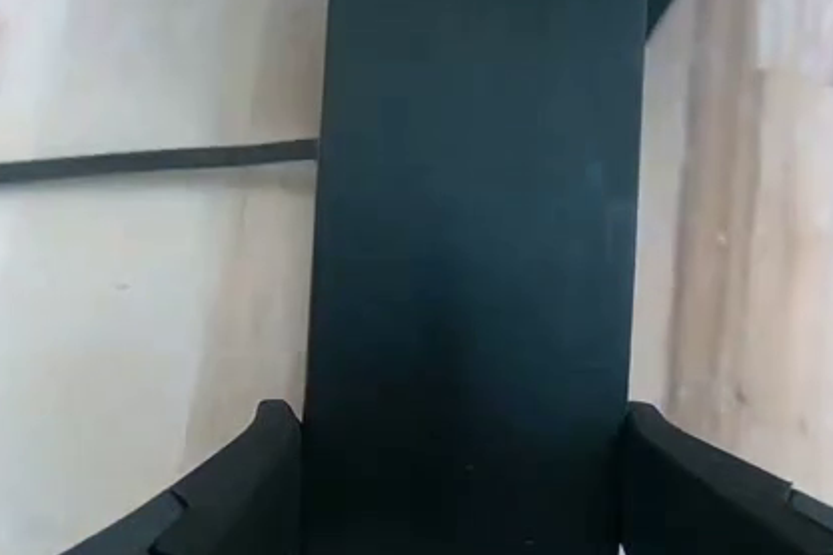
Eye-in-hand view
Measured at the fingertips, my distance to the long flat black cover strip at 468,268 is 3.1 cm.
